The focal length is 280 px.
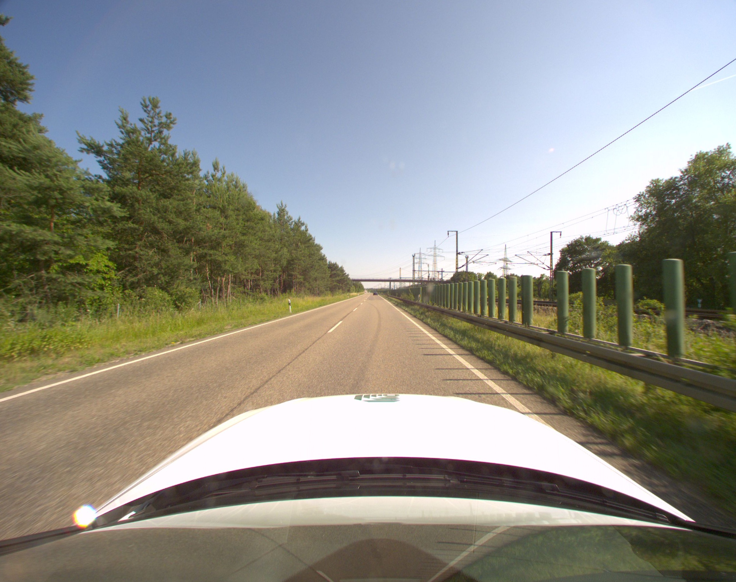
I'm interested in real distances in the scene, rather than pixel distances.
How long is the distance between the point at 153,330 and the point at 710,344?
13.7 meters

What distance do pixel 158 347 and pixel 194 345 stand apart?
115 cm

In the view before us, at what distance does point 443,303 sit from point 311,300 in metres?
23.1

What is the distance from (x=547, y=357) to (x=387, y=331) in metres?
5.78

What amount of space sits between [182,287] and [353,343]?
489 inches

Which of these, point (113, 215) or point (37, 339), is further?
point (113, 215)

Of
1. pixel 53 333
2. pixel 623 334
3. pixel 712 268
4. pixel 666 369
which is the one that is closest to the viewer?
pixel 666 369

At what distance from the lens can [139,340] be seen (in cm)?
913

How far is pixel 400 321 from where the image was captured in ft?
45.9

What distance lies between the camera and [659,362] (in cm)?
317

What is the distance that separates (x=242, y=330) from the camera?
11520 millimetres

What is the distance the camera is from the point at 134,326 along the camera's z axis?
925 cm

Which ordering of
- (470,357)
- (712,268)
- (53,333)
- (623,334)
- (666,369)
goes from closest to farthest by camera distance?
(666,369), (623,334), (470,357), (53,333), (712,268)

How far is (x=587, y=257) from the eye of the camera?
2532 inches

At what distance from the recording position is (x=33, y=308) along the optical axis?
10.00 metres

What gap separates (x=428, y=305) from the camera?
56.4 ft

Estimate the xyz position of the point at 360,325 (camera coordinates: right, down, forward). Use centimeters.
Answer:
(-59, 163, 1263)

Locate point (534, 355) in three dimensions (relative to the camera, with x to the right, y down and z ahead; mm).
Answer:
(3386, 1371, 5779)

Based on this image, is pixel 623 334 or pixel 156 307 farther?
pixel 156 307

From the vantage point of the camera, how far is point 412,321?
1392 cm

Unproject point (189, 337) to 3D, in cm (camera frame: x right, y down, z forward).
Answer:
(-664, 171, 996)

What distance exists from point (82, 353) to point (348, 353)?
729cm
